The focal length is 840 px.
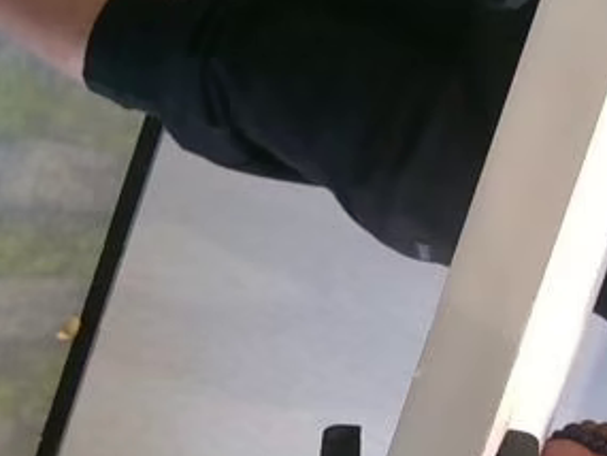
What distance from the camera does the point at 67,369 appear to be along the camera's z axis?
1.556 meters

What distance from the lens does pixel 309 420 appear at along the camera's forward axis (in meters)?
1.383

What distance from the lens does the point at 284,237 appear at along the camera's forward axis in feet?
4.620

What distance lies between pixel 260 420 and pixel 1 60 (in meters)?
0.691

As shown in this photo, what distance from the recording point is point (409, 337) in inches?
52.16

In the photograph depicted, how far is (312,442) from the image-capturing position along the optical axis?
4.529 feet

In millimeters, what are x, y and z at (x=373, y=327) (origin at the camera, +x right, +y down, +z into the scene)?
(115, 159, 1346)

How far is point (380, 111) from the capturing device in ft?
2.206

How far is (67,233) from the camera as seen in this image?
56.24 inches

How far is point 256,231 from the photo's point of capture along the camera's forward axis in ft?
4.685

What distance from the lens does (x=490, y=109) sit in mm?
640

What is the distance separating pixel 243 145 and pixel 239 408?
76.3cm

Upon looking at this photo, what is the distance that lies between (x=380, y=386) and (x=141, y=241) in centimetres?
50.0

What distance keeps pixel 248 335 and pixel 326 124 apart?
78.7 centimetres

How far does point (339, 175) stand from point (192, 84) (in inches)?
6.54

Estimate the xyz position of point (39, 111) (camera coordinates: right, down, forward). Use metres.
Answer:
(-0.385, -0.170, 1.266)

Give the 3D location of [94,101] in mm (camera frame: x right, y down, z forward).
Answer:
(-331, -202, 1371)
